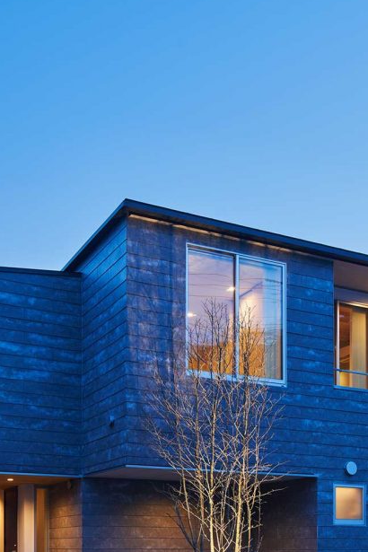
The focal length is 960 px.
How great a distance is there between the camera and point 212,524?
12375mm

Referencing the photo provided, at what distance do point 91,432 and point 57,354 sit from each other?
57.2 inches

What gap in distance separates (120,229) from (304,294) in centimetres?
334

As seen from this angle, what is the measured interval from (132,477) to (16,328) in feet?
10.0

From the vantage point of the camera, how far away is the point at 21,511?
59.3 ft

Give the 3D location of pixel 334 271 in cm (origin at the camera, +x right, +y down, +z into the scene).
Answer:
(262, -7, 1665)

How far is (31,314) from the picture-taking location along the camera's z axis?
51.7 feet

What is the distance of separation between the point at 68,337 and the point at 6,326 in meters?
1.06

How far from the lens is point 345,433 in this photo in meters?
15.7

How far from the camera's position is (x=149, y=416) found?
13.8m

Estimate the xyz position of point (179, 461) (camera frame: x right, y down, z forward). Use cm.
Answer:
(-6, 268, 1381)

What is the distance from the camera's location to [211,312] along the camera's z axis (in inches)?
575

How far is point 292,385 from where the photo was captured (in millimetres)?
15180

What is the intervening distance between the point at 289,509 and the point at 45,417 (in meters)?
4.30

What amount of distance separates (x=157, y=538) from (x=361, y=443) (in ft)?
12.1

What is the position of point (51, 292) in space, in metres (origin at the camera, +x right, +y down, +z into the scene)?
(-2.20, 0.27, 15.98)

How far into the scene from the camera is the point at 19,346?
15.5 meters

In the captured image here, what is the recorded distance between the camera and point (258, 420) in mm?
13539
